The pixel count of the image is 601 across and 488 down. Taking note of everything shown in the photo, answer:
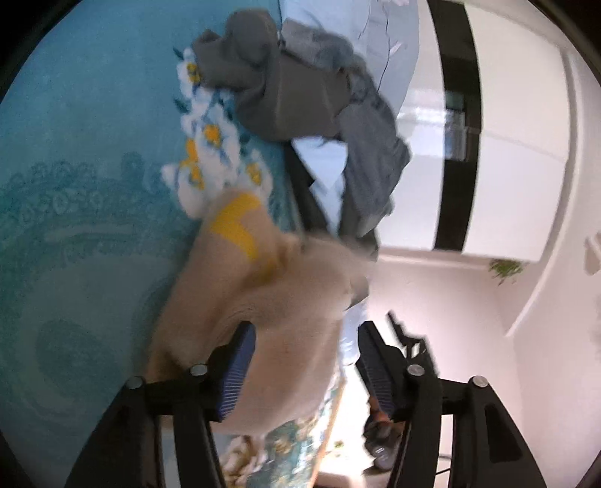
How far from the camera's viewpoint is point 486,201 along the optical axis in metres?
1.229

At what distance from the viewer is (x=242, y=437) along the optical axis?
0.220m

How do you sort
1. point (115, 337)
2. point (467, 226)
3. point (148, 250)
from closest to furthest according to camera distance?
point (115, 337) → point (148, 250) → point (467, 226)

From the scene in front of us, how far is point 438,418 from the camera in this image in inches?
1.89

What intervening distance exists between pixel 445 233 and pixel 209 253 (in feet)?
5.940

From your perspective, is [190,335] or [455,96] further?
[455,96]

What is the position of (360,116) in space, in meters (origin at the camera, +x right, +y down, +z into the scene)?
(0.104, -0.263, 0.351)

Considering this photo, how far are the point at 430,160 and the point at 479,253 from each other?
0.874 metres

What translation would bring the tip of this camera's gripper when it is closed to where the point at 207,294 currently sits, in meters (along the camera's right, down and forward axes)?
(-0.061, -0.013, 0.006)

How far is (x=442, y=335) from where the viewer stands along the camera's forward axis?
200.3 centimetres

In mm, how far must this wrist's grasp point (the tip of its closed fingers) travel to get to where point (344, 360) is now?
824

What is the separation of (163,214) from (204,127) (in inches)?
3.48

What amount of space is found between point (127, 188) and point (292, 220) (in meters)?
0.259

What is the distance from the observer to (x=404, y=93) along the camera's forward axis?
63.4 centimetres

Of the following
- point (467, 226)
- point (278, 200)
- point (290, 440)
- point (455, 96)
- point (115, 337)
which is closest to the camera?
point (115, 337)

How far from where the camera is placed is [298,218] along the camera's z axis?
347 mm

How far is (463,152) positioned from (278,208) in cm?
150.6

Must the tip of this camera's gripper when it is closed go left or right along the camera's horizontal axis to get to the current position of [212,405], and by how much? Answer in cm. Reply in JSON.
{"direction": "left", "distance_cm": 2.9}

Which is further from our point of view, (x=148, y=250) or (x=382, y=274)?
(x=382, y=274)

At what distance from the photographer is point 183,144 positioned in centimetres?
14.8

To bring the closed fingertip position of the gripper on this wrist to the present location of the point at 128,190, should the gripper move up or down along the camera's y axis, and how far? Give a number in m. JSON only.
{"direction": "up", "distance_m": 0.080}

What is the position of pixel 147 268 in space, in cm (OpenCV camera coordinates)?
(-10.7, 0.5, 13.2)

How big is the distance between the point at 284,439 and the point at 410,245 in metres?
1.675

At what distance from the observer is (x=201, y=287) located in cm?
13.6

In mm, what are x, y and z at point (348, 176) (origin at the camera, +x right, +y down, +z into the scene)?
(71, -135, 344)

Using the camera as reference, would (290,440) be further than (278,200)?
Yes

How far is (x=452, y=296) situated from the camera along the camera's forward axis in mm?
2304
